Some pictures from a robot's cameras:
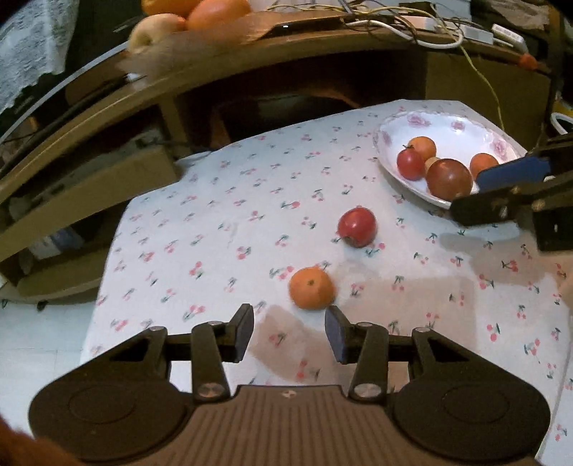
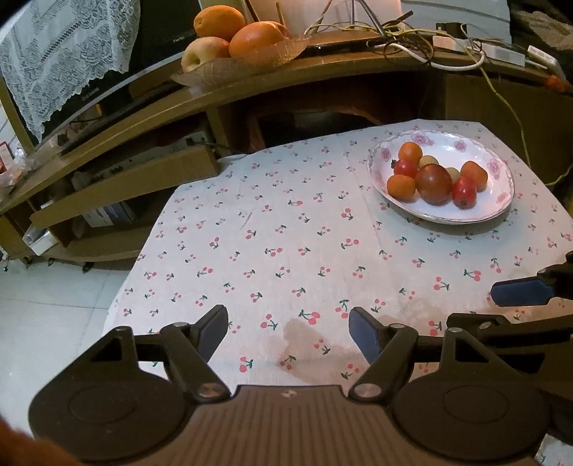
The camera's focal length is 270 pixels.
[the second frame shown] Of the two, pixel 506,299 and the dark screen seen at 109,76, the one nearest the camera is pixel 506,299.
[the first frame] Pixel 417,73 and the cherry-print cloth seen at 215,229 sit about 0.41 m from each other.
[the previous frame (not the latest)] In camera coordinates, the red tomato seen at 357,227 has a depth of 0.20 m.
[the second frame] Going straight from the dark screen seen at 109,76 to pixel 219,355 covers 0.69 m.
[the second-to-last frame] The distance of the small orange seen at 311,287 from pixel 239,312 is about 0.06 m.
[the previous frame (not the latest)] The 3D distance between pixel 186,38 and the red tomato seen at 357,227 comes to 0.26 m.
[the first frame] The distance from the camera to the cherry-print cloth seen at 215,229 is 0.25 m.
